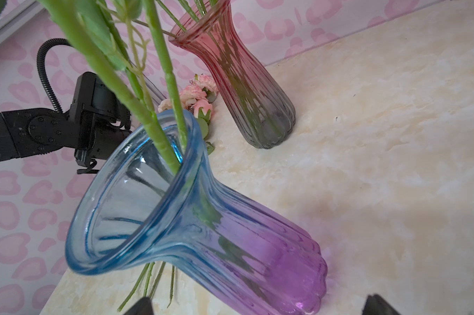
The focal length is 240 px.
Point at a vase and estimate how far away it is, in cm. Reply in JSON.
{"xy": [242, 252], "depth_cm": 16.8}
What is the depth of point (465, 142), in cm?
25.7
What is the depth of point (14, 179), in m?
0.596
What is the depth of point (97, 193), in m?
0.159
